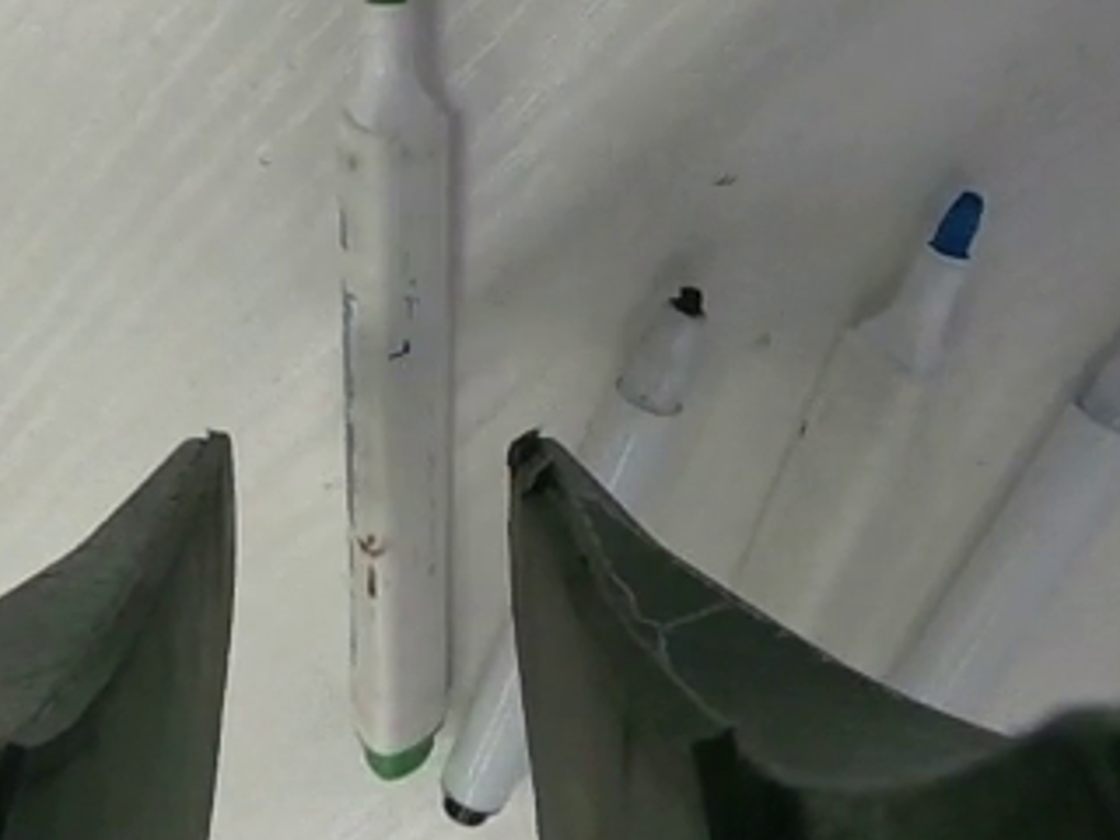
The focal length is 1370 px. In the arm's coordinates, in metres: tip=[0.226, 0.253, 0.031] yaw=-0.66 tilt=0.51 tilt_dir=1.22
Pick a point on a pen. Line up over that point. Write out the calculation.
Pen: at (393, 148)
Going straight down, the gripper lands at: (400, 374)
Gap right in the picture ~ -0.001 m
Gap up in the picture ~ 0.029 m
Picture right, in the arm's axes = (cos(yaw), sin(yaw)) = (cos(-0.66), sin(-0.66)) = (0.790, -0.613)
Picture up, in the arm's axes = (-sin(yaw), cos(yaw)) = (0.613, 0.790)
Move = gap right * picture right + gap up * picture up = -0.001 * (0.790, -0.613) + 0.029 * (0.613, 0.790) = (0.017, 0.024) m
Target = tip + move = (0.226, 0.253) + (0.017, 0.024) = (0.243, 0.277) m
Distance to move = sqrt(0.017**2 + 0.024**2) = 0.029 m
Lined up before the move (within 0.02 m)? 0.029 >= 0.02, so no
